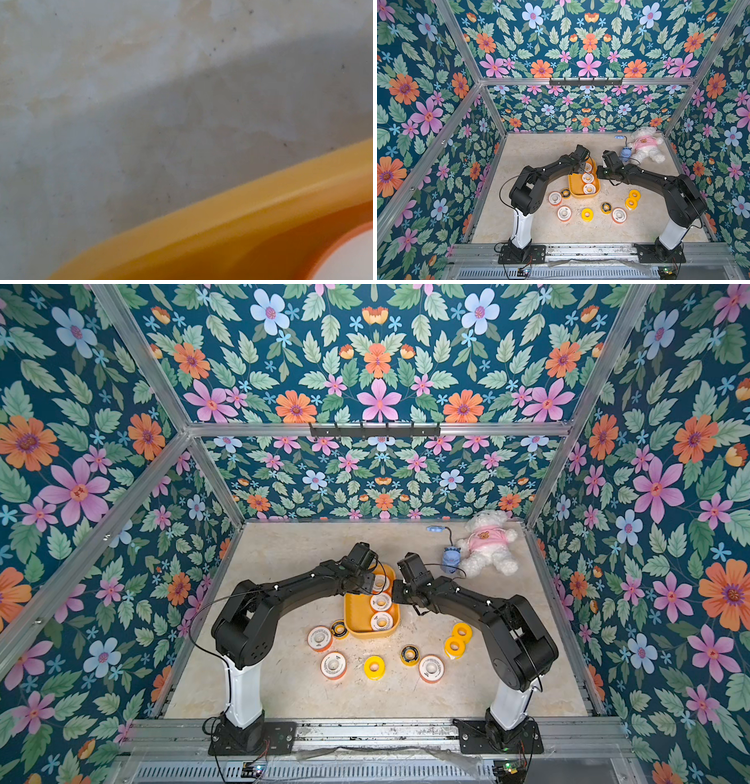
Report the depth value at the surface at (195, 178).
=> The depth at the surface at (195, 178) is 148 millimeters.
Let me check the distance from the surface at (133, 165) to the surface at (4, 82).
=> The Euclidean distance from the surface at (133, 165) to the surface at (4, 82) measures 65 millimeters.
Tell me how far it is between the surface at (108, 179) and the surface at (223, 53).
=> The segment joining the surface at (108, 179) and the surface at (223, 53) has a length of 66 millimeters.
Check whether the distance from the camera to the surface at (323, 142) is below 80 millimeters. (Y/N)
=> N
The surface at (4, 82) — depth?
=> Along the camera's viewing axis, the surface at (4, 82) is 173 millimeters out.
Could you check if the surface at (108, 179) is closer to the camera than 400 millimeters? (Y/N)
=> Y
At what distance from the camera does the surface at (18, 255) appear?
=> By my estimate, the surface at (18, 255) is 151 millimeters from the camera.
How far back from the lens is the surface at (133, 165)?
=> The picture puts the surface at (133, 165) at a depth of 153 millimeters.
